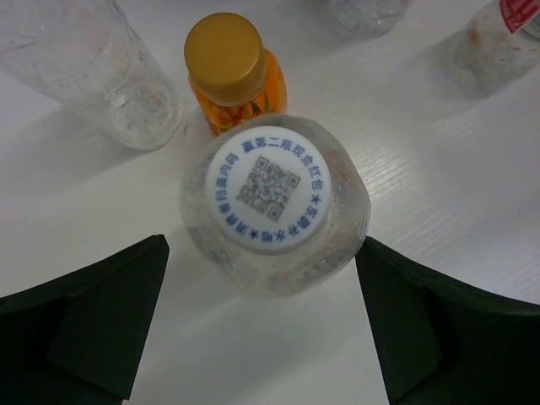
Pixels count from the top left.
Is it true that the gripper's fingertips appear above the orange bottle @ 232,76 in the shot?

No.

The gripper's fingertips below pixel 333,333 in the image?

No.

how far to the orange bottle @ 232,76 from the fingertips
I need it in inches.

Looks like 3.2 inches.

